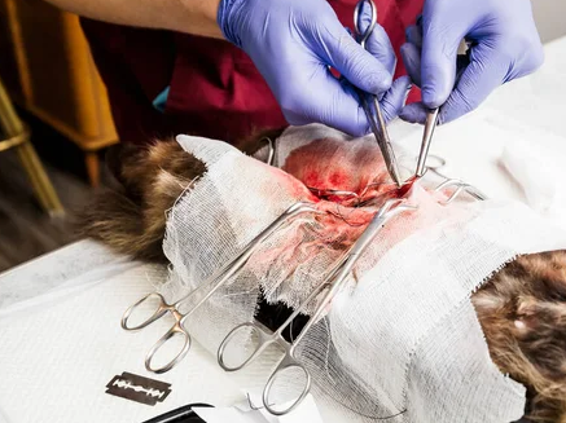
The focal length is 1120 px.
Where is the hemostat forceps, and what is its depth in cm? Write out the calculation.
Position in the image: (314, 318)
Endpoints: (262, 399), (399, 199)
Size in pixels = sqrt((399 - 262)**2 + (399 - 199)**2) = 242 px
Physical size ~ 16.3 cm
Depth = focal length * physical size / size in pixels = 1120 * 16.3 / 242 = 75.4 cm
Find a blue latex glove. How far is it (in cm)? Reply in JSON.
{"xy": [310, 54], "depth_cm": 89.1}
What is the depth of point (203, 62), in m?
1.017
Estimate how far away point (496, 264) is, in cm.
73.1
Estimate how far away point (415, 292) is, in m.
0.732
